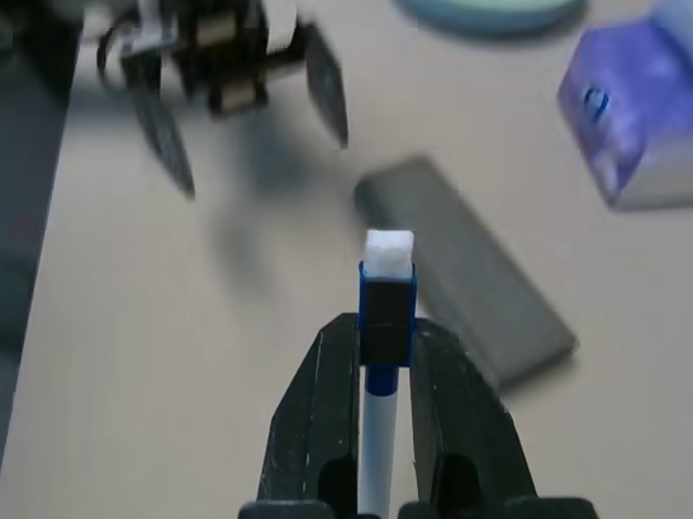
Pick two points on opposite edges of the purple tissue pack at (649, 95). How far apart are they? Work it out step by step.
Physical span ≈ 13.1 cm
Endpoints: (644, 19), (657, 205)
Span in the image = √((657 − 644)² + (205 − 19)²) = 186 px
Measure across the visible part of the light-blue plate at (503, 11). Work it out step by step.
Physical span ≈ 14.2 cm
Endpoints: (411, 11), (574, 11)
Span in the image = 574 − 411 = 163 px
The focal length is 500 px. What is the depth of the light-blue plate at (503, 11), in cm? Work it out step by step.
Distance from the camera = focal length × physical span ÷ span in the image = 500 × 14.2 ÷ 163 = 43.6 cm
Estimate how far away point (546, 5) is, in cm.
41.8
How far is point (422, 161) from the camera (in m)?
0.327
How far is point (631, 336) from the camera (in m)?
0.286
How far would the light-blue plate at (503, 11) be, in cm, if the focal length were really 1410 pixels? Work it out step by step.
Distance from the camera = focal length × physical span ÷ span in the image = 1410 × 14.2 ÷ 163 = 122.8 cm
